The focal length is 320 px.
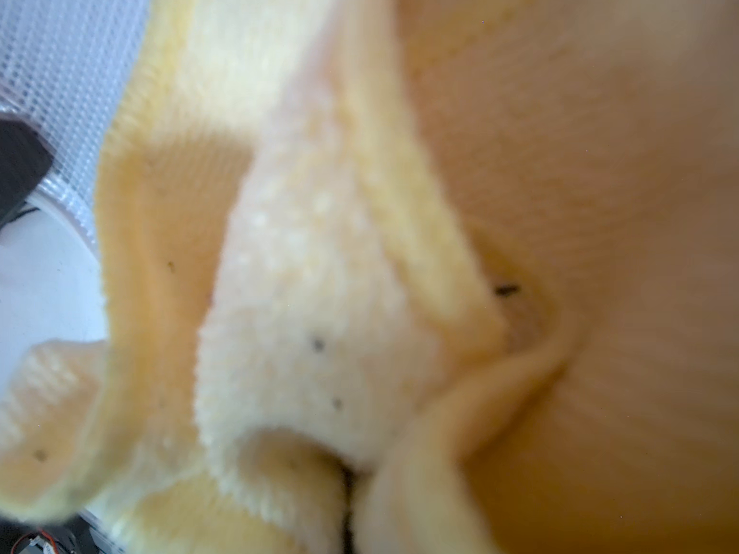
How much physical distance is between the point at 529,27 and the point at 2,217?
15.2 centimetres

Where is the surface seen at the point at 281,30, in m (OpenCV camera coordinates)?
(-0.017, -0.043, 0.058)

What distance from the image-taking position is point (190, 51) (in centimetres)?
6.5

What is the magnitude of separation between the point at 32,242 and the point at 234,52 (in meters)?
0.133

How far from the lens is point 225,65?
0.063 meters

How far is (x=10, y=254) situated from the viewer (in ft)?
0.418

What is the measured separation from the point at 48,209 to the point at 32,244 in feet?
0.092

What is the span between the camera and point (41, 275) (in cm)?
12.4

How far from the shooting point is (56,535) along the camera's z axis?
9.35 inches

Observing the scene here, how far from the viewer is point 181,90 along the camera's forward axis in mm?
68

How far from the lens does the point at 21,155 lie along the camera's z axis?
9.0cm

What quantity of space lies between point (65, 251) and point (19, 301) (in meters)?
0.067

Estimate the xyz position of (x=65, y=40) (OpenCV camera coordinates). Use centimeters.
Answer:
(-8.6, -6.3, 7.9)

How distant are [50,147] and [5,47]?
0.098 ft

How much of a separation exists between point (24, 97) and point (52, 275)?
0.067 m

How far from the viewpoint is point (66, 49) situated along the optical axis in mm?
80

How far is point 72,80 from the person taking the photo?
8.3 centimetres

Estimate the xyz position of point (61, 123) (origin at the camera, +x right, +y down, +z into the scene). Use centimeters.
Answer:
(-10.0, -4.7, 9.1)
